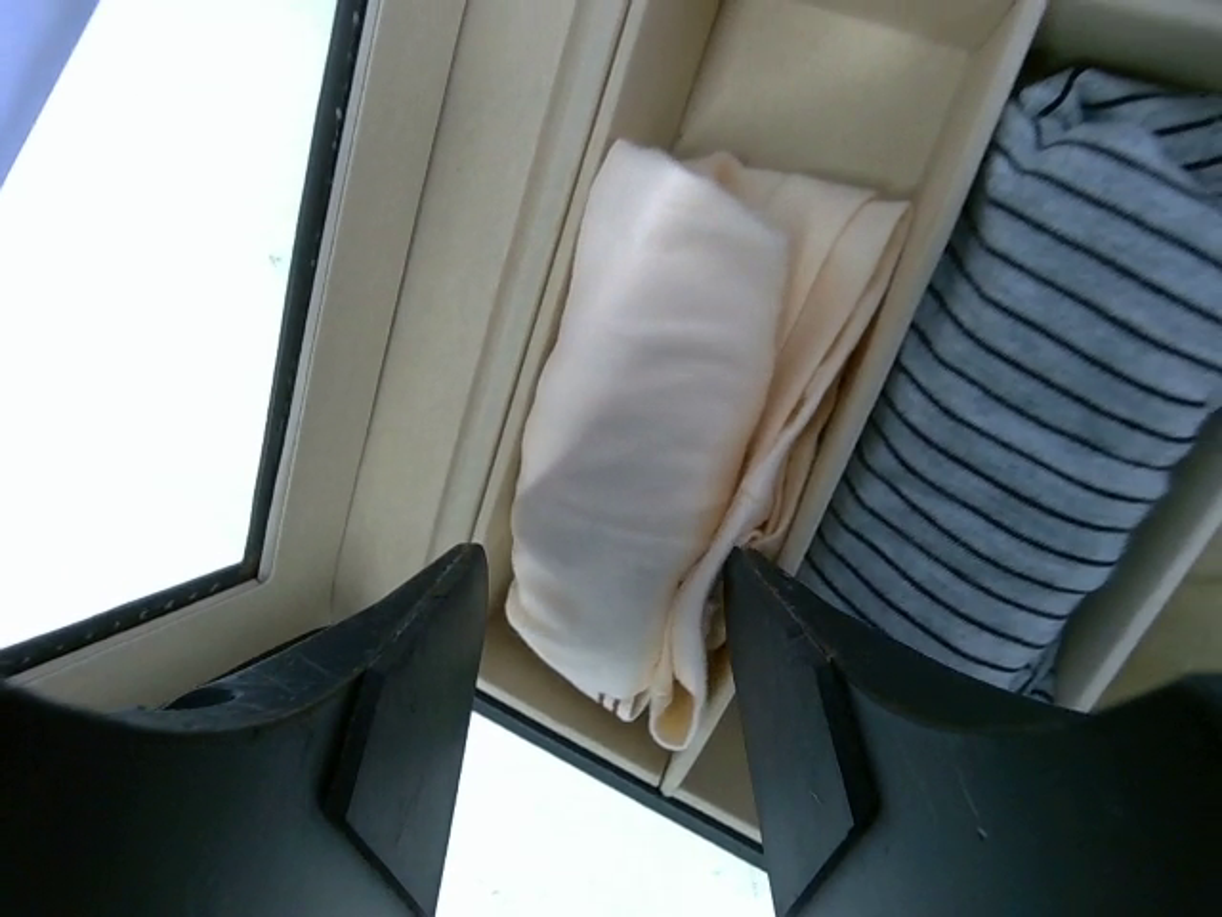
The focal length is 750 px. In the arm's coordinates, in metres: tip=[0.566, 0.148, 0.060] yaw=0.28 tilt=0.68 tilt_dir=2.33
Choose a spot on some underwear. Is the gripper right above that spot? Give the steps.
Underwear: pixel (650, 421)
Where the gripper would land: (597, 545)
Offset right in the picture ~ 0.010 m
Offset up in the picture ~ 0.026 m
Picture right, in the arm's axes = (cos(yaw), sin(yaw)) = (cos(0.28), sin(0.28)) = (0.961, 0.276)
Picture up, in the arm's axes = (-sin(yaw), cos(yaw)) = (-0.276, 0.961)
Move = offset right * picture right + offset up * picture up = 0.010 * (0.961, 0.276) + 0.026 * (-0.276, 0.961) = (0.002, 0.028) m
New position = tip + move = (0.566, 0.148) + (0.002, 0.028) = (0.568, 0.176) m
Length of the move = sqrt(0.002**2 + 0.028**2) = 0.028 m
Lined up (within 0.02 m)? 0.028 >= 0.02, so no
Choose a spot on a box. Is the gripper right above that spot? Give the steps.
Box: pixel (390, 383)
Where the gripper would land: (597, 545)
Offset right in the picture ~ -0.045 m
Offset up in the picture ~ 0.031 m
Picture right, in the arm's axes = (cos(yaw), sin(yaw)) = (cos(0.28), sin(0.28)) = (0.961, 0.276)
Picture up, in the arm's axes = (-sin(yaw), cos(yaw)) = (-0.276, 0.961)
Move = offset right * picture right + offset up * picture up = -0.045 * (0.961, 0.276) + 0.031 * (-0.276, 0.961) = (-0.052, 0.017) m
New position = tip + move = (0.566, 0.148) + (-0.052, 0.017) = (0.514, 0.165) m
Length of the move = sqrt((-0.052)**2 + 0.017**2) = 0.055 m
Lined up (within 0.02 m)? 0.055 >= 0.02, so no
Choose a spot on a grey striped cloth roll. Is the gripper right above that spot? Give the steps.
Grey striped cloth roll: pixel (1051, 440)
Where the gripper would land: (597, 545)
Offset right in the picture ~ 0.076 m
Offset up in the picture ~ 0.030 m
Picture right, in the arm's axes = (cos(yaw), sin(yaw)) = (cos(0.28), sin(0.28)) = (0.961, 0.276)
Picture up, in the arm's axes = (-sin(yaw), cos(yaw)) = (-0.276, 0.961)
Move = offset right * picture right + offset up * picture up = 0.076 * (0.961, 0.276) + 0.030 * (-0.276, 0.961) = (0.065, 0.050) m
New position = tip + move = (0.566, 0.148) + (0.065, 0.050) = (0.631, 0.198) m
Length of the move = sqrt(0.065**2 + 0.050**2) = 0.082 m
Lined up (within 0.02 m)? 0.082 >= 0.02, so no
